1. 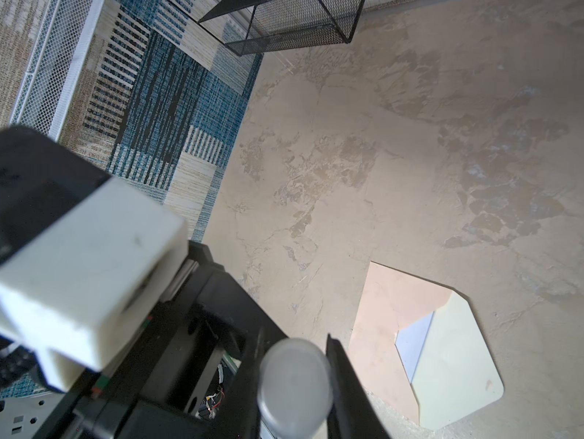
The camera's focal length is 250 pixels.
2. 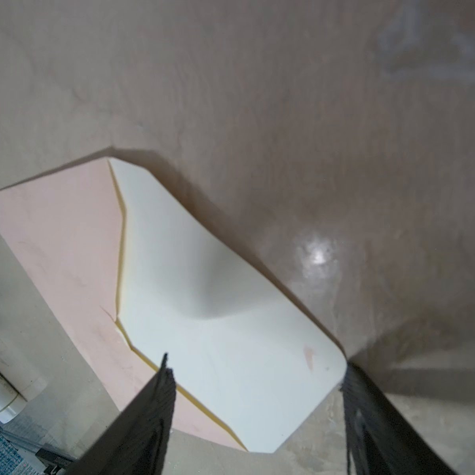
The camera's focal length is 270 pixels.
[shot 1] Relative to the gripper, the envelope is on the right.
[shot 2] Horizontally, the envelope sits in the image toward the left.
